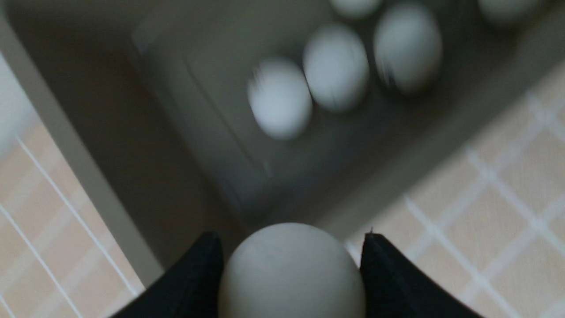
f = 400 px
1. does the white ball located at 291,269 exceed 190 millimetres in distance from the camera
no
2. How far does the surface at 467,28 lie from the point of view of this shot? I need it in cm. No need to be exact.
I'd estimate 25 centimetres.
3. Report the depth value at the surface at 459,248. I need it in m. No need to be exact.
About 0.25 metres from the camera.
